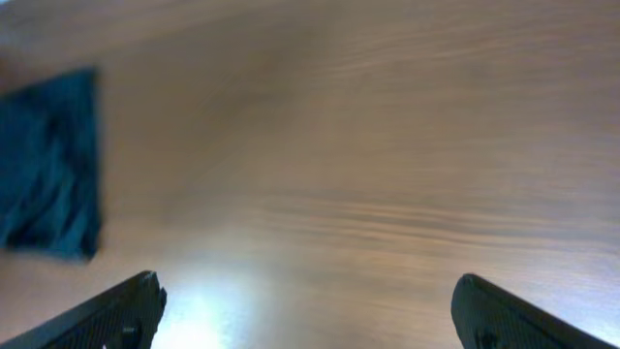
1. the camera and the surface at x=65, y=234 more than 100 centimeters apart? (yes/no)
No.
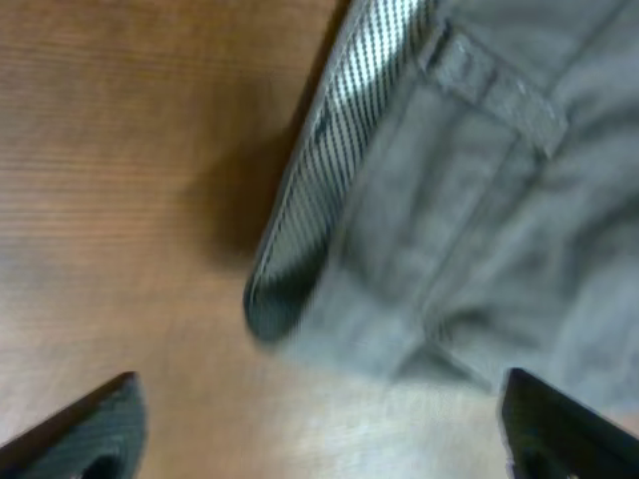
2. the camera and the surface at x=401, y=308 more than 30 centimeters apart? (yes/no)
No.
